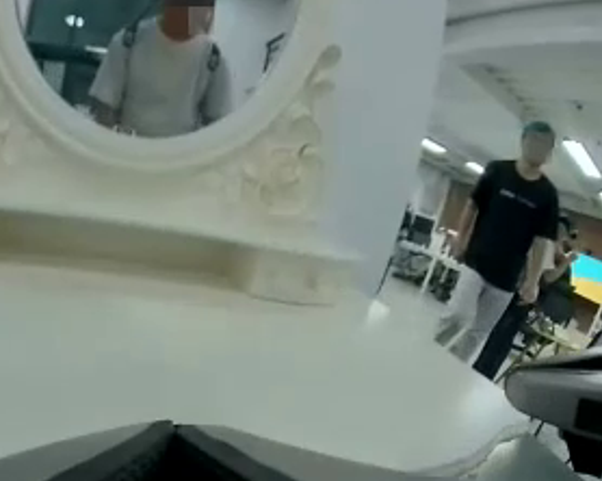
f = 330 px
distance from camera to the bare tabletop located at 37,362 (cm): 18.1
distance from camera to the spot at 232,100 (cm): 50.1
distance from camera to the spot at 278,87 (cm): 50.7
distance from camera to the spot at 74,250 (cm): 39.4
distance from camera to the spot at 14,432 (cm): 12.1
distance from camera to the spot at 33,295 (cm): 25.8
